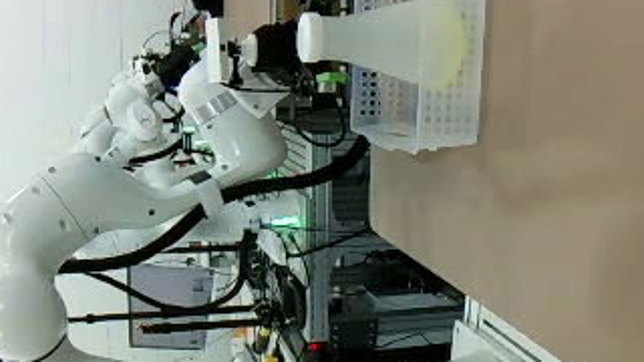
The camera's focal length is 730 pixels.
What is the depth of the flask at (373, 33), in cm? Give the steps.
True span ≈ 17.7 cm
Edge pixels: (301, 22), (467, 49)
Span in pixels = √((467 − 301)² + (49 − 22)²) = 168 px
Distance from the camera = focal length × true span / span in pixels = 730 × 17.7 / 168 = 76.9 cm
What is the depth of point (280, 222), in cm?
208.7
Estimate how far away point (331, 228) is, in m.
2.029
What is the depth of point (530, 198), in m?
0.655
